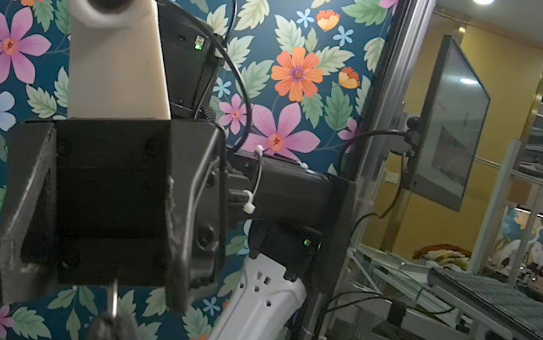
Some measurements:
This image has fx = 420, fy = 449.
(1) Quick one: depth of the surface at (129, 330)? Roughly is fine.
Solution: 0.09 metres.
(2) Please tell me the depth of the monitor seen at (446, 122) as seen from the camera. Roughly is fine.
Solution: 0.76 metres.
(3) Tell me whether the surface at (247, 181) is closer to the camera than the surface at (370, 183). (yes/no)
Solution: Yes.
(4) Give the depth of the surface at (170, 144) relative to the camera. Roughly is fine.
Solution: 0.17 metres.
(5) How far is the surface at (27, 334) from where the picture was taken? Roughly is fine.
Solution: 0.71 metres.
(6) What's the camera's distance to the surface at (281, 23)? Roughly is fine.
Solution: 0.77 metres.
